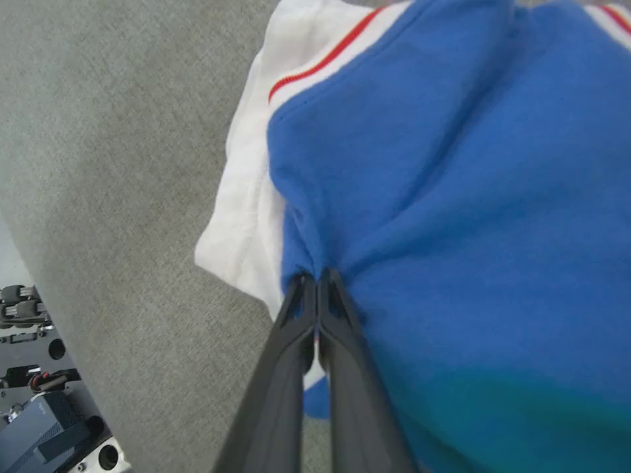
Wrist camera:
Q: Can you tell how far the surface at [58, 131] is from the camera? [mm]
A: Roughly 164 millimeters
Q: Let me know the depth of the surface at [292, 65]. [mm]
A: Roughly 133 millimeters
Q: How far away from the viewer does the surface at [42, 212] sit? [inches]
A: Roughly 6.4 inches
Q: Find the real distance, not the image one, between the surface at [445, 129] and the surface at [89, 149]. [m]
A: Roughly 0.163 meters
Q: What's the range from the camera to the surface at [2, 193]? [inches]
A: Roughly 6.8 inches
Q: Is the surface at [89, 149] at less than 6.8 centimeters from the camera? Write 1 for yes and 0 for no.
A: 0
